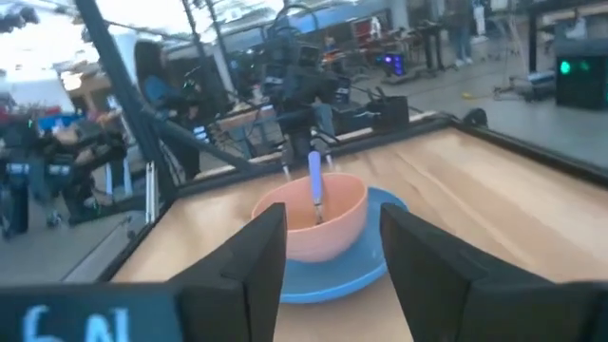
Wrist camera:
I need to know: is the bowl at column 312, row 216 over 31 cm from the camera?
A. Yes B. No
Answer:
A
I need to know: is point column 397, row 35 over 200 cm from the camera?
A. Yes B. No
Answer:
A
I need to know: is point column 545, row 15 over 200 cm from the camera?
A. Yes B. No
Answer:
A
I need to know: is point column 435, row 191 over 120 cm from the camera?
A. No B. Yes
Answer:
A
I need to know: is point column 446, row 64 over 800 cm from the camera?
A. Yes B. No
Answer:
B
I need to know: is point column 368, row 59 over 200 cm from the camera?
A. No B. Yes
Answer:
B
